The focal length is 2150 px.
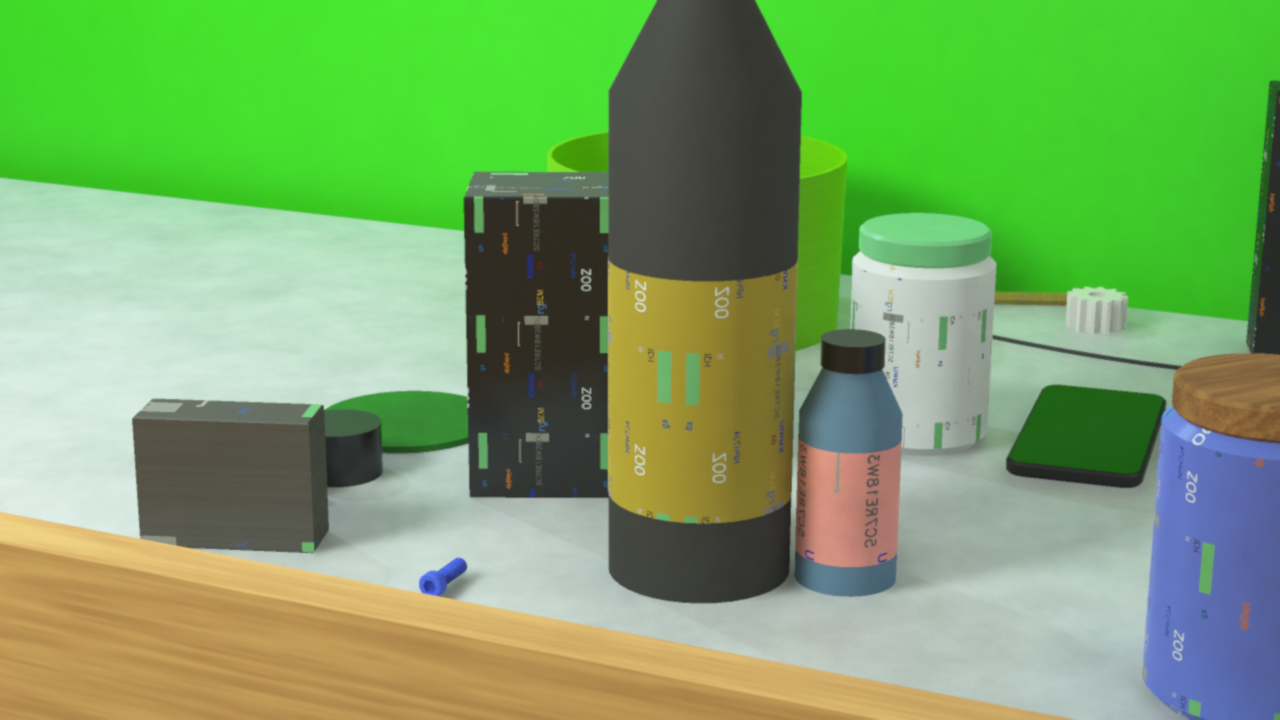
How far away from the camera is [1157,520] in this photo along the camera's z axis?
0.888 metres

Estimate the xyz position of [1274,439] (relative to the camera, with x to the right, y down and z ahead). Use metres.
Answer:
(0.247, 0.031, 0.838)

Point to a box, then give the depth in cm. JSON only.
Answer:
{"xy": [537, 334], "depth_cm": 110.9}

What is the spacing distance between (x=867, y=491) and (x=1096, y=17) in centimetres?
61.3

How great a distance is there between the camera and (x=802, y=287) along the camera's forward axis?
1.387m

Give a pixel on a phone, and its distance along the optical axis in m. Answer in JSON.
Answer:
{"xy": [1088, 436], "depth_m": 1.210}

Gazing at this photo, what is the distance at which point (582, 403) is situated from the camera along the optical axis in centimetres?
111.9

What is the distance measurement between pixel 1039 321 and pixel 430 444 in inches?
18.74

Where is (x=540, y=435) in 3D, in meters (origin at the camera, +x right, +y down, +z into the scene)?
(-0.052, 0.039, 1.125)

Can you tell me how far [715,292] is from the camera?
95.9 cm

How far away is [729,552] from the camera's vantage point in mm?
997

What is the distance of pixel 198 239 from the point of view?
168.4cm

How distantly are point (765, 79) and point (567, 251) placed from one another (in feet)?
0.618

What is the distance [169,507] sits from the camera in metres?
1.060

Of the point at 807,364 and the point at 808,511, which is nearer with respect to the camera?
the point at 808,511

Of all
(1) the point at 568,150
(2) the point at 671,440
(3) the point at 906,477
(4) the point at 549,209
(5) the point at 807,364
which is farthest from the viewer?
(1) the point at 568,150

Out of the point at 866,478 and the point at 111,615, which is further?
the point at 866,478

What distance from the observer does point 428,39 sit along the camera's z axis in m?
1.716

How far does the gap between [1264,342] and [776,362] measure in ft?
1.702
